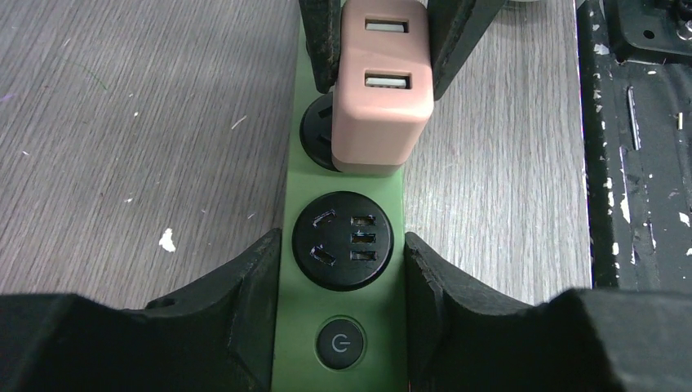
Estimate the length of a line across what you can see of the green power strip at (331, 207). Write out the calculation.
True size ≈ 4.3 cm
Opposite edges: (285, 207), (402, 207)
Size in pixels = 402 − 285 = 117 px
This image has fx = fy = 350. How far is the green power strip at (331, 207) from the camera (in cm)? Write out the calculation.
Depth = focal length × true size ÷ size in pixels = 350 × 4.3 ÷ 117 = 12.9 cm
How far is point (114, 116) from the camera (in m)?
0.171
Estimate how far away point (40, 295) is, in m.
0.035
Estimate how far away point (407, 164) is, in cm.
17.2
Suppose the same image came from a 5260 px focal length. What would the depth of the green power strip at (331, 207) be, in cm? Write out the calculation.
Depth = focal length × true size ÷ size in pixels = 5260 × 4.3 ÷ 117 = 193.3 cm
